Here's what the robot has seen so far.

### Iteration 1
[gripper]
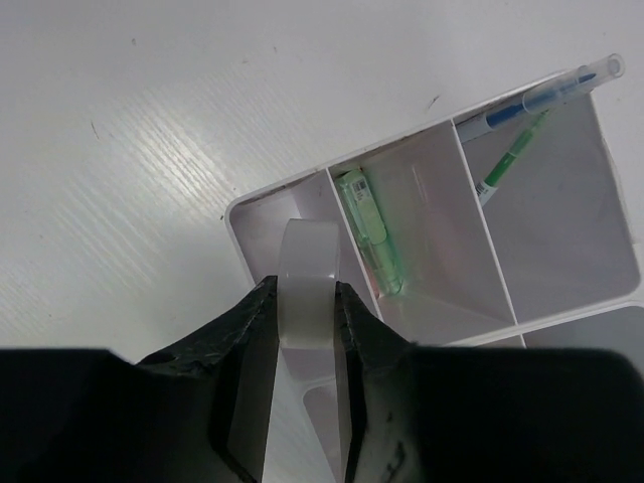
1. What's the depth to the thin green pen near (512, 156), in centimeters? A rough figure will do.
18 cm.
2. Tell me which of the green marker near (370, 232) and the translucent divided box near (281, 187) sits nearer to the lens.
The translucent divided box.
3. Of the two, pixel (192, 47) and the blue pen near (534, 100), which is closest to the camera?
The blue pen near (534, 100).

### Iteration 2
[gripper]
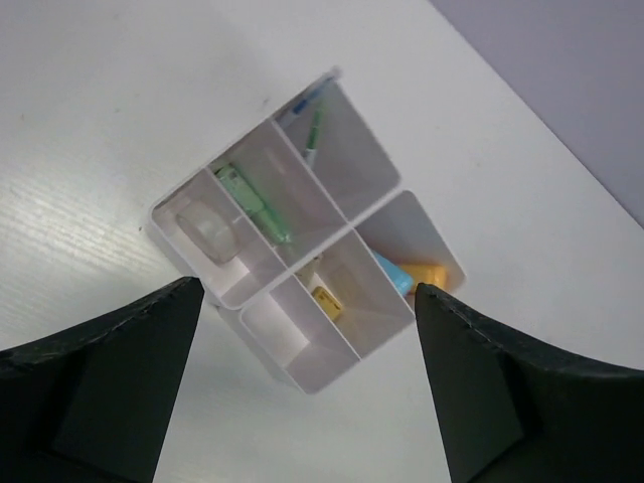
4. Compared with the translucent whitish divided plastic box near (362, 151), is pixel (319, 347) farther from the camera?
Yes.
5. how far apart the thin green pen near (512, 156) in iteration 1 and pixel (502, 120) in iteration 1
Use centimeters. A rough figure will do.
2 cm.

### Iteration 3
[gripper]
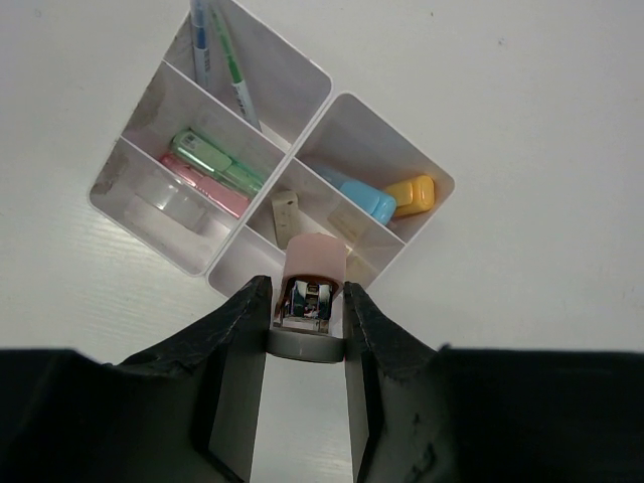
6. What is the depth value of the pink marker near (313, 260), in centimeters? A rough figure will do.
13 cm.

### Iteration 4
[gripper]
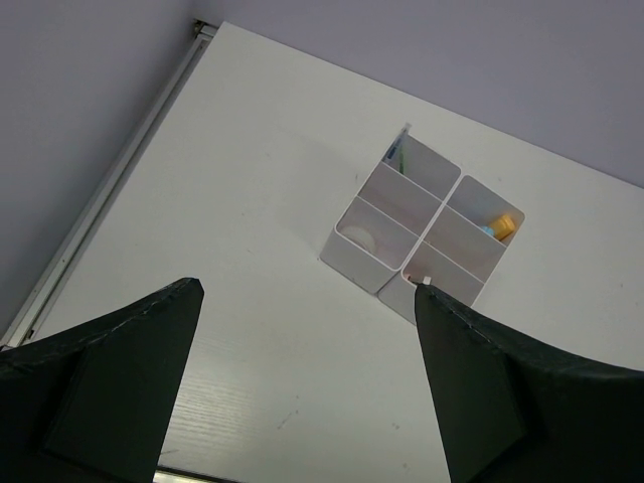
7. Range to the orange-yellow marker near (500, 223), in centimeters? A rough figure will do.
50 cm.
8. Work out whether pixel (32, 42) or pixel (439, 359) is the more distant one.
Pixel (32, 42).
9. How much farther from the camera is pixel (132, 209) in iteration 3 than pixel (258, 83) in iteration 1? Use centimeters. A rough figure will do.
8 cm.
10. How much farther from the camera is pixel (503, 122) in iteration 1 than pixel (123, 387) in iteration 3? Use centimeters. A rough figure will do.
14 cm.
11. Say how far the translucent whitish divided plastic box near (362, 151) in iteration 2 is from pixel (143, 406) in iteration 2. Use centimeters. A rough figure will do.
23 cm.
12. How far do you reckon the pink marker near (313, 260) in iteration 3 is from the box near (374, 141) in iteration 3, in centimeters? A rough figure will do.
15 cm.
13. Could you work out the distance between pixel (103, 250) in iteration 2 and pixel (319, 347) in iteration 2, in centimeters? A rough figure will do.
20 cm.
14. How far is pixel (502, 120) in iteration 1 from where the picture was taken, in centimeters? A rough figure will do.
17 cm.
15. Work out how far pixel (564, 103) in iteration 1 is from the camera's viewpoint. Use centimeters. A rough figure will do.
15 cm.
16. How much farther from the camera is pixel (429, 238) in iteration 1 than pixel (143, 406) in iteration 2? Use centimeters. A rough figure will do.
11 cm.
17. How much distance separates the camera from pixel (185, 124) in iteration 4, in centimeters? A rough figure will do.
57 cm.
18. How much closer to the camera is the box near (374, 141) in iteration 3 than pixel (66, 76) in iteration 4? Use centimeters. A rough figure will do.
13 cm.
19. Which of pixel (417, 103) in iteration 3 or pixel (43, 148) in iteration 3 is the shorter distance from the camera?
Pixel (43, 148) in iteration 3.
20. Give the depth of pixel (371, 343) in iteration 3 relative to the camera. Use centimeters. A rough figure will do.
8 cm.
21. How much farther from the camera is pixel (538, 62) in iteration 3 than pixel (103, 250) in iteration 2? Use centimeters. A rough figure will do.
11 cm.
